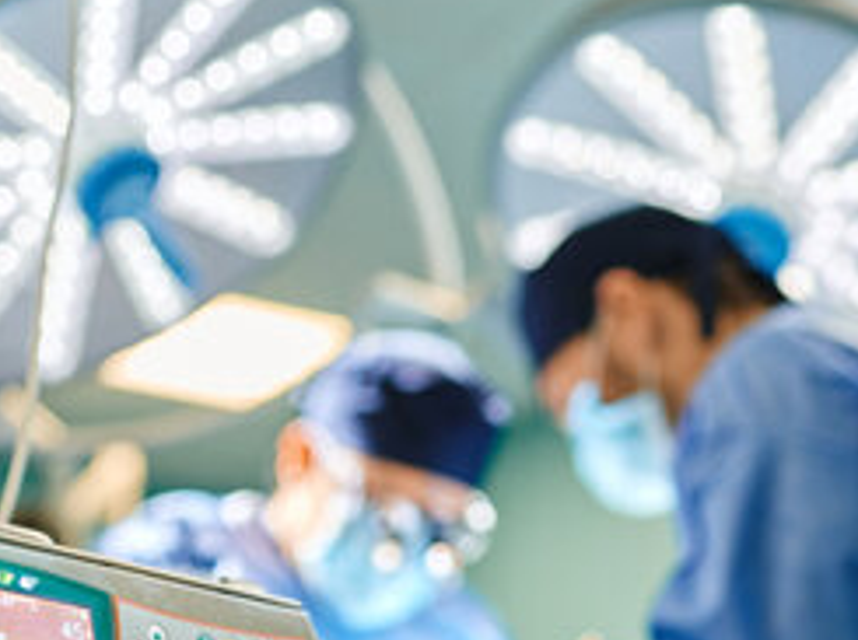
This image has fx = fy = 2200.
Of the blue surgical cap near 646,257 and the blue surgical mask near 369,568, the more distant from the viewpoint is the blue surgical mask.
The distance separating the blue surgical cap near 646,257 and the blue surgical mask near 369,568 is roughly 81.8 centimetres.
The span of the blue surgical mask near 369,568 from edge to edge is 16.5 centimetres.
